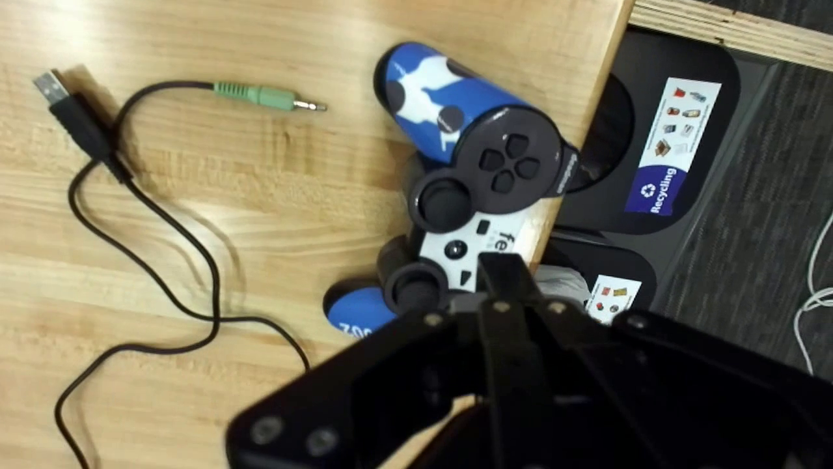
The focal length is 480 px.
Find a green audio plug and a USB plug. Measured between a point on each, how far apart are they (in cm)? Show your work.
Green audio plug: at (260, 96), depth ≈ 21.9 cm
USB plug: at (81, 124), depth ≈ 22.1 cm
Difference in the image plane ≈ 8.4 cm
Depth difference = 22.1 - 21.9 = 0.2 cm
Straight-line distance = sqrt(difference in the image plane^2 + depth difference^2) = sqrt(8.4^2 + 0.2^2) = 8.4 cm
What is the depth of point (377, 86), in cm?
21.3
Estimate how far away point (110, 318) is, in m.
0.285
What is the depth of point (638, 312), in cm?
12.1
